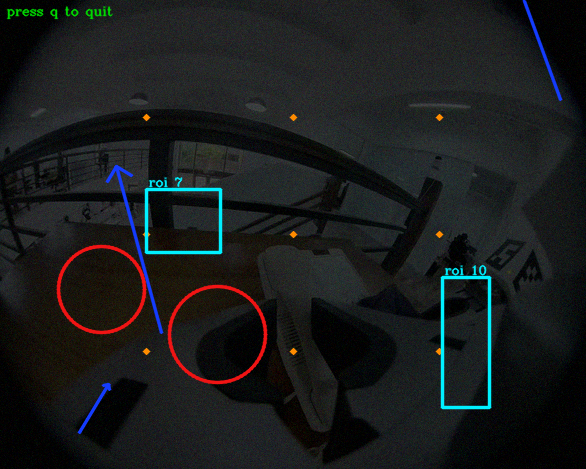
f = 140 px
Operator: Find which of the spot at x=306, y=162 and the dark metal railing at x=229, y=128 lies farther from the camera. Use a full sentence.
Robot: Measured from the camera, the farther of the spot at x=306, y=162 and the dark metal railing at x=229, y=128 is the spot at x=306, y=162.
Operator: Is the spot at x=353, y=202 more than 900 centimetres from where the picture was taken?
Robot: no
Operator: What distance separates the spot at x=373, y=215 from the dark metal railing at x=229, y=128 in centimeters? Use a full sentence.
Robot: The dark metal railing at x=229, y=128 lies at a distance from the spot at x=373, y=215 of about 466 centimetres.
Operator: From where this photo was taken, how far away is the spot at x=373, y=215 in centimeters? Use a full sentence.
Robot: The spot at x=373, y=215 has a depth from the camera of 406 centimetres.
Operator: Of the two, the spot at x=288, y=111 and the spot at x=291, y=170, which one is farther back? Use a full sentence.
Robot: Of the spot at x=288, y=111 and the spot at x=291, y=170, the more distant from the viewpoint is the spot at x=288, y=111.
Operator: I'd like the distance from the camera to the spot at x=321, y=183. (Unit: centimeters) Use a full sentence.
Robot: The depth of the spot at x=321, y=183 is 242 centimetres.
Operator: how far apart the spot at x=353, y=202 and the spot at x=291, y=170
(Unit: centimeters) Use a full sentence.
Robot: The spot at x=353, y=202 and the spot at x=291, y=170 are 332 centimetres apart.
